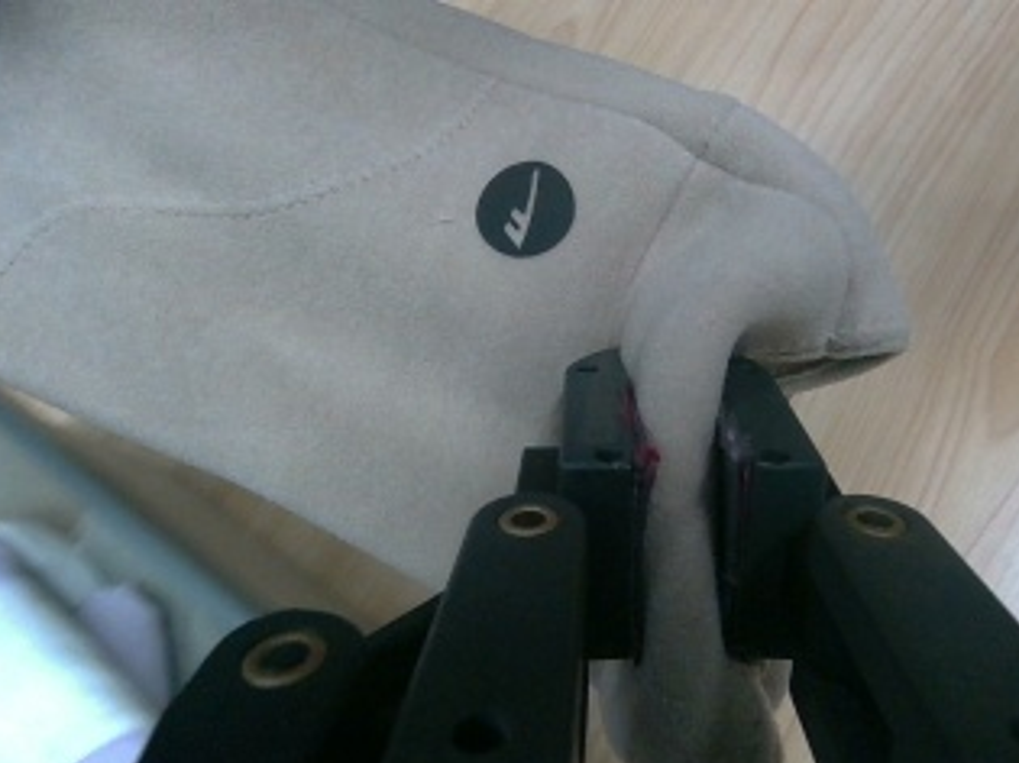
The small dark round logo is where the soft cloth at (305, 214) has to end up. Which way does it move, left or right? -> right
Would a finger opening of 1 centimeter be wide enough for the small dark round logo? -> no
